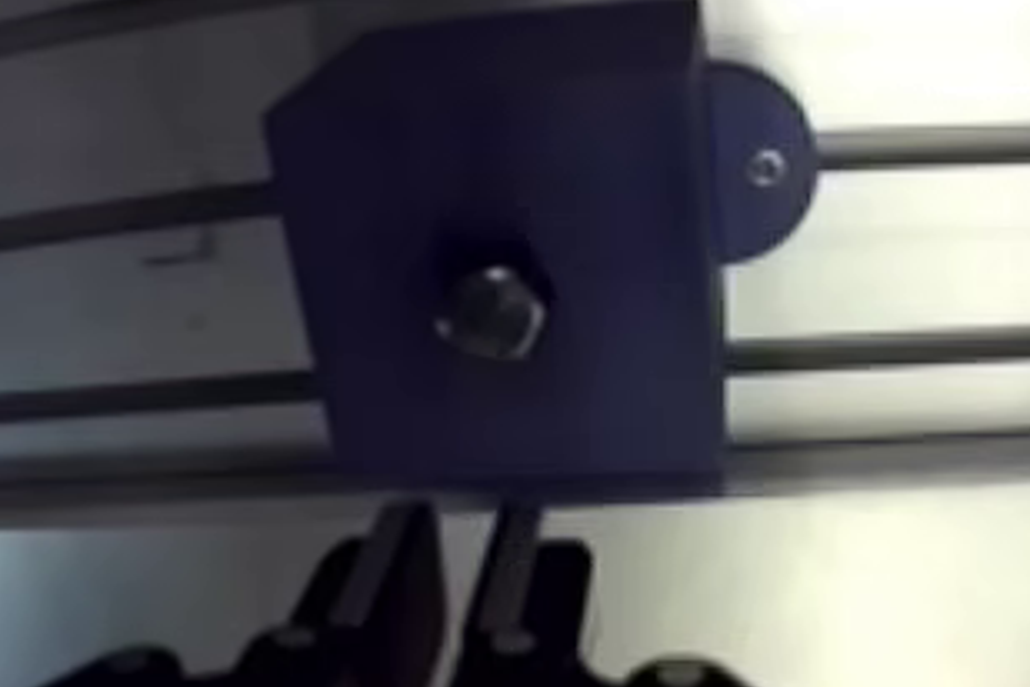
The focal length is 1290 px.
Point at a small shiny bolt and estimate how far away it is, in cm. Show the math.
Location: (495, 308)
Edge pixels: (448, 298), (543, 329)
Span in pixels = √((543 - 448)² + (329 - 298)²) = 100 px
Physical span ≈ 1.7 cm
Distance from the camera = focal length · physical span / span in pixels = 1290 · 1.7 / 100 = 21.9 cm
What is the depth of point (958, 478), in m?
0.309
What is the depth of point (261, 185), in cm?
28.8
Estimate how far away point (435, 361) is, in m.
0.225
